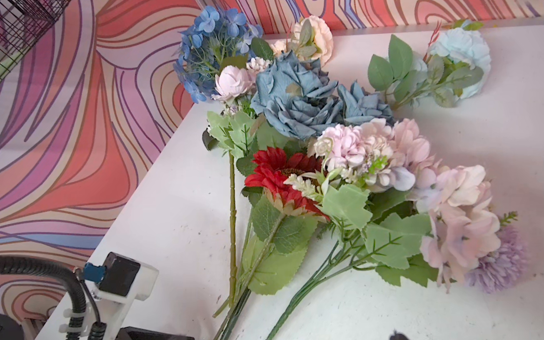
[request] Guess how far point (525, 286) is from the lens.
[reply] 23 centimetres
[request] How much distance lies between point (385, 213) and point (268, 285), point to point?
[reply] 15 centimetres
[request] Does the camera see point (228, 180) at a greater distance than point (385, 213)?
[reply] yes
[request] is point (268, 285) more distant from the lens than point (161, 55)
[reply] no
